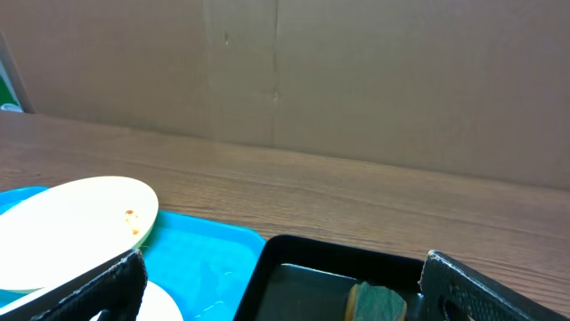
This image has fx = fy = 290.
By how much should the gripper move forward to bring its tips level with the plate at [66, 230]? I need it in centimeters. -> 22.3
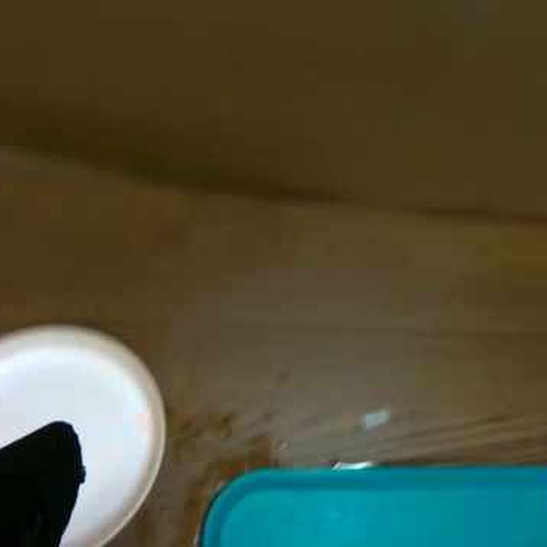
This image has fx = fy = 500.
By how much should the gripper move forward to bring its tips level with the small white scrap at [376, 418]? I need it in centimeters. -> 29.2
